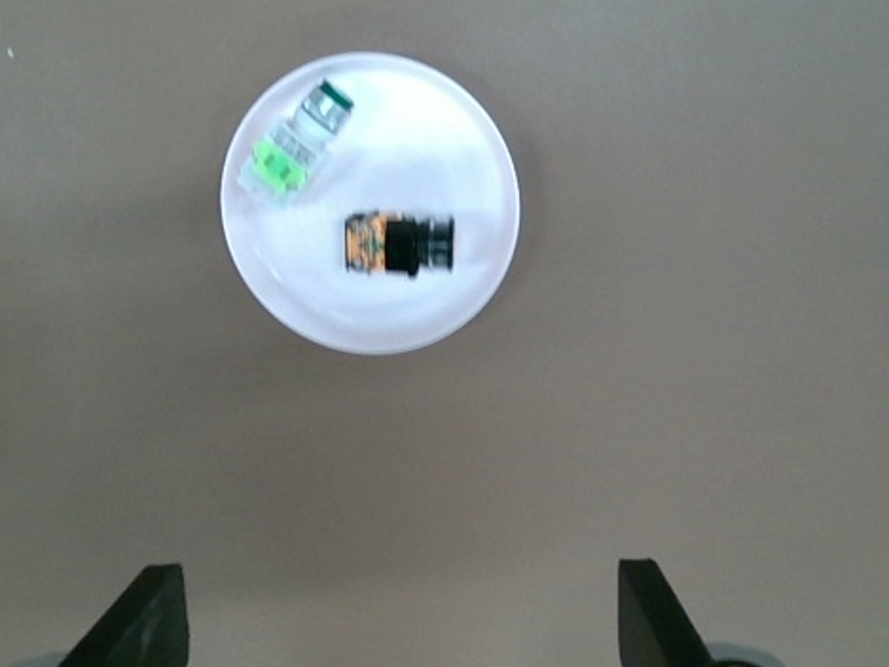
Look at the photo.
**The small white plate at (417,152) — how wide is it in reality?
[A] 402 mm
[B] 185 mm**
B

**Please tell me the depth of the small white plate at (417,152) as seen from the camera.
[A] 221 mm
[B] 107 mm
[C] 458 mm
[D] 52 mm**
C

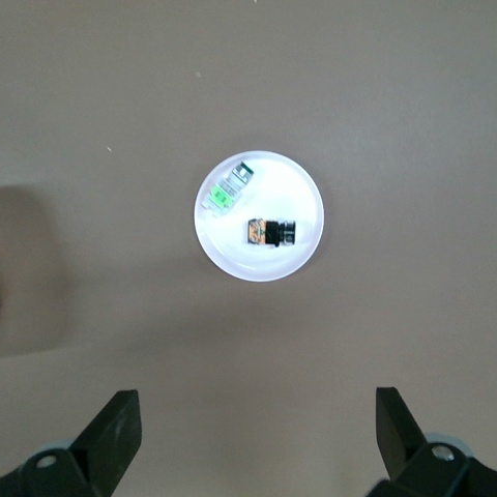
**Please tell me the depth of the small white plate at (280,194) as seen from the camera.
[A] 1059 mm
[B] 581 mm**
B

